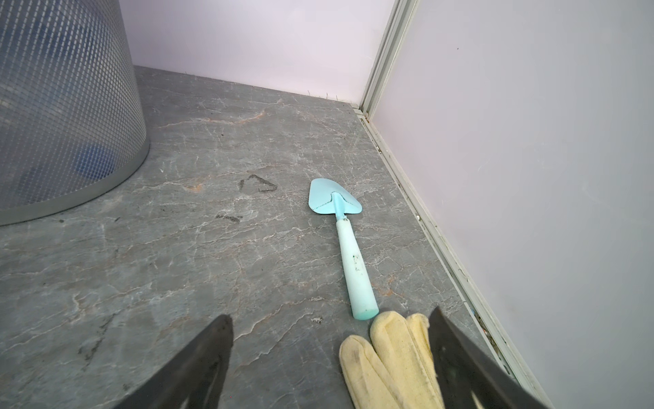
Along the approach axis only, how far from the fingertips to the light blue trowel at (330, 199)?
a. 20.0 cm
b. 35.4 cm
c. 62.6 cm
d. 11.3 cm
a

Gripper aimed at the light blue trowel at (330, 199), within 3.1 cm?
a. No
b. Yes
a

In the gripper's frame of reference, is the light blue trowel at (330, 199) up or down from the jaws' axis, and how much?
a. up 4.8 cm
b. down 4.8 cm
b

